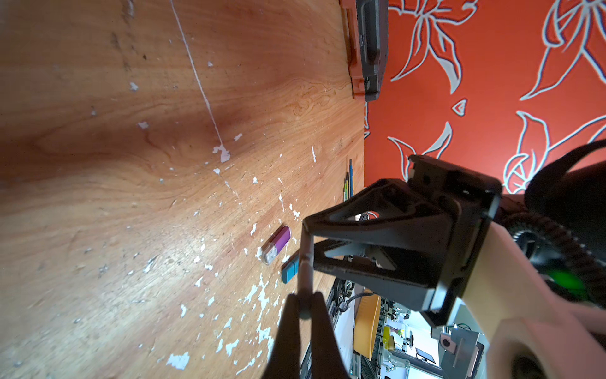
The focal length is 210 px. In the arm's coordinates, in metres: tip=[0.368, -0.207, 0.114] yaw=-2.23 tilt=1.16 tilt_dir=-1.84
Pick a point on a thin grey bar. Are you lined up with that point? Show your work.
Thin grey bar: pixel (306, 259)
Going straight down, the gripper lands at: (173, 261)
Error right in the picture ≈ 0.020 m
Error up in the picture ≈ 0.008 m
Picture right, in the arm's axes = (cos(yaw), sin(yaw)) = (cos(-2.23), sin(-2.23)) = (-0.612, -0.790)
Picture up, in the arm's axes = (-sin(yaw), cos(yaw)) = (0.790, -0.612)
Move = error right * picture right + error up * picture up = 0.020 * (-0.612, -0.790) + 0.008 * (0.790, -0.612) = (-0.006, -0.021) m
Goal = tip + move = (0.368, -0.207) + (-0.006, -0.021) = (0.362, -0.228) m
Distance to move = sqrt((-0.006)^2 + (-0.021)^2) = 0.022 m
Lined up (within 0.02 m)? 0.022 >= 0.02, so no
